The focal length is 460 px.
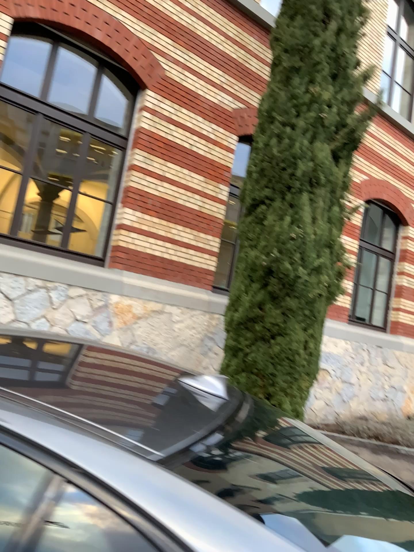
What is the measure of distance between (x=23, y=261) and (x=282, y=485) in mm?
4396

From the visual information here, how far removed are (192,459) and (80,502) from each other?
24 cm

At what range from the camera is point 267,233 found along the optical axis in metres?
4.98

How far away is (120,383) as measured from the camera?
1183 millimetres

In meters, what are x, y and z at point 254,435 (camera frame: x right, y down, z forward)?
(0.13, 0.44, 1.24)

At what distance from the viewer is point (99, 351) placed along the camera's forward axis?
1.38 metres

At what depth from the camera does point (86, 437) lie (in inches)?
35.1

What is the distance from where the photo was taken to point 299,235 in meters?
4.97

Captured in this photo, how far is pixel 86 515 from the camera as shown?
0.78 meters

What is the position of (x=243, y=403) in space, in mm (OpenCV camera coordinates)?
(112, 399, 1378)

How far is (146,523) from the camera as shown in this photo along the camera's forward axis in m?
0.77

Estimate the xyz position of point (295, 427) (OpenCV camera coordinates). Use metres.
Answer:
(0.29, 0.50, 1.47)

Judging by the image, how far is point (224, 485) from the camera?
0.90 metres

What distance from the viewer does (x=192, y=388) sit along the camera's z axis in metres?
1.37

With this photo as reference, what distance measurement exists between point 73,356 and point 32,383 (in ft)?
0.72
